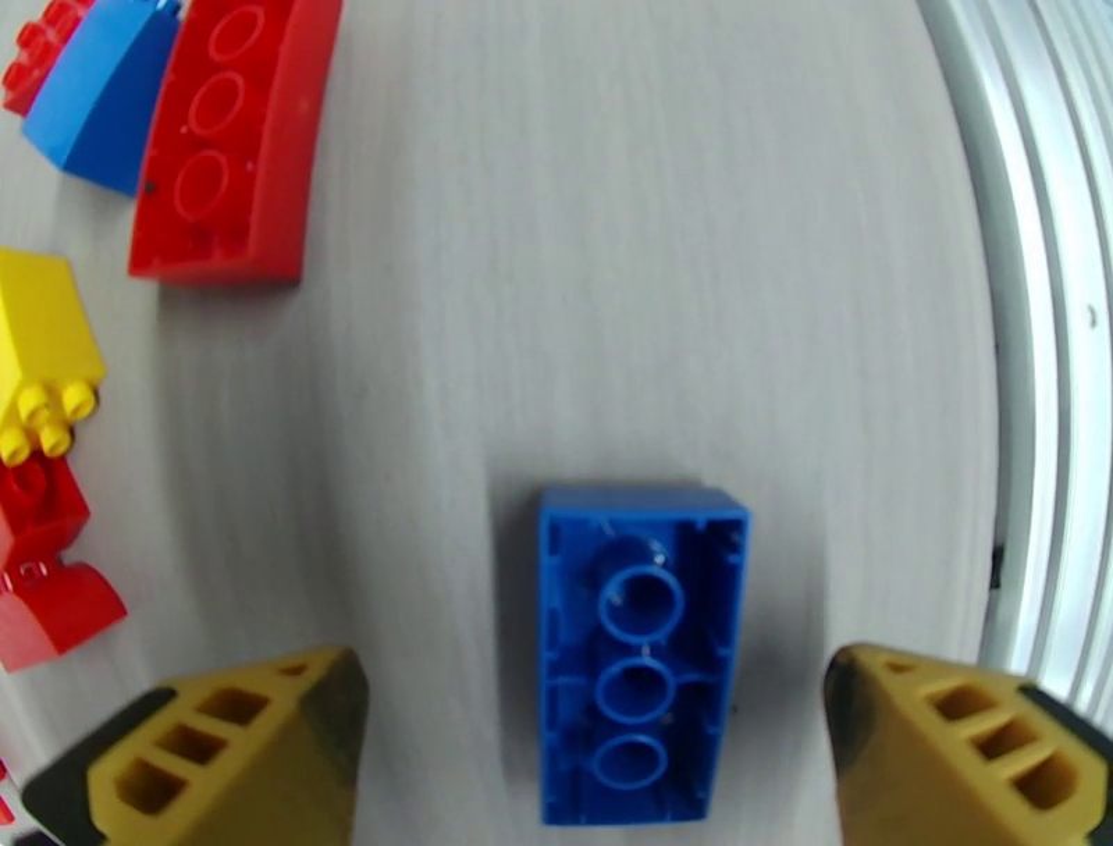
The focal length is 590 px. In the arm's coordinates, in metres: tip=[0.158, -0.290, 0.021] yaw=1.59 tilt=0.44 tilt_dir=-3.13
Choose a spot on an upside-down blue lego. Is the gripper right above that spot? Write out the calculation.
Upside-down blue lego: pixel (643, 619)
Where the gripper would land: (597, 689)
Offset right in the image ≈ 0.007 m
Offset up in the image ≈ 0.015 m
Image right, in the arm's axes = (cos(yaw), sin(yaw)) = (cos(1.59), sin(1.59)) = (-0.019, 1.000)
Image up, in the arm's axes = (-sin(yaw), cos(yaw)) = (-1.000, -0.019)
Move = offset right × image right + offset up × image up = 0.007 × (-0.019, 1.000) + 0.015 × (-1.000, -0.019) = (-0.015, 0.007) m
Goal = tip + move = (0.158, -0.290) + (-0.015, 0.007) = (0.143, -0.283) m
Distance to move = √((-0.015)² + 0.007²) = 0.017 m
Lined up (within 0.02 m)? 0.017 < 0.02, so yes
